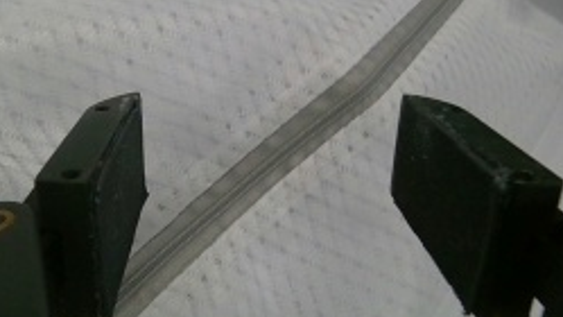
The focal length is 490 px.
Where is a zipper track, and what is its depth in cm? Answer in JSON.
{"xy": [159, 261], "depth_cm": 14.6}
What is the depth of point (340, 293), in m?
0.160
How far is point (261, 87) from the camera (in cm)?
18.0
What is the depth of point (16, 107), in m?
0.148
